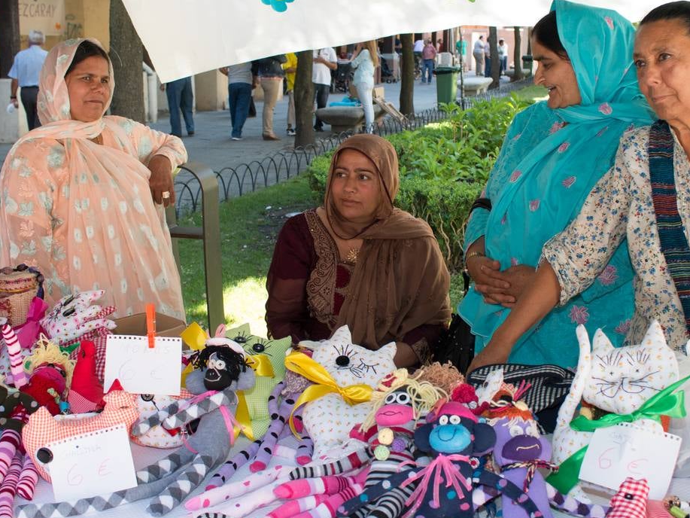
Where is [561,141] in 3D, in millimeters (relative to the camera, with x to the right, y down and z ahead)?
(629, -341, 2368)

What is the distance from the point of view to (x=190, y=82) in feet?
41.7

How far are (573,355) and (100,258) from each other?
1.63 metres

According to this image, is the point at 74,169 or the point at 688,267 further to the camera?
the point at 74,169

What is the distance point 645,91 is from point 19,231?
2005mm

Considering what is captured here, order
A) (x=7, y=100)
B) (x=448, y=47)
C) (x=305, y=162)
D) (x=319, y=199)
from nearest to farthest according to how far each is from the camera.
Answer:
1. (x=319, y=199)
2. (x=305, y=162)
3. (x=7, y=100)
4. (x=448, y=47)

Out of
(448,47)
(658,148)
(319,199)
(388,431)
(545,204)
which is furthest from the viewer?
(448,47)

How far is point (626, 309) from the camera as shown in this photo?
8.05ft

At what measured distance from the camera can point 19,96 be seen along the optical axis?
1133cm

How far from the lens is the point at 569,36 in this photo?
229 cm

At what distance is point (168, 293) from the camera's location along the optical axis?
309 centimetres

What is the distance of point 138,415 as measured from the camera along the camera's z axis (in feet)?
6.04

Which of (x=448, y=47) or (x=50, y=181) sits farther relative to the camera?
(x=448, y=47)

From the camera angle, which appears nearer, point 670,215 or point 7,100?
point 670,215

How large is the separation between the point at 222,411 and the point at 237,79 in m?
10.9

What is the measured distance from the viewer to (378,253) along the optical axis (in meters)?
2.88

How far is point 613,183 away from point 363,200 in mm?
1037

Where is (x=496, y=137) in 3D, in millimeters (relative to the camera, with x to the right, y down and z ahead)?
(1448, -1158, 7802)

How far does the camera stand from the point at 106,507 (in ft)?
5.38

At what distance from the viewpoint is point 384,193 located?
9.49ft

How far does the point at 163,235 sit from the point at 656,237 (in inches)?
72.2

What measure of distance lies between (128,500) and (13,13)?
43.4 feet

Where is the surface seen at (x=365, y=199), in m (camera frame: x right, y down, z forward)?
(0.07, -0.20, 2.86)
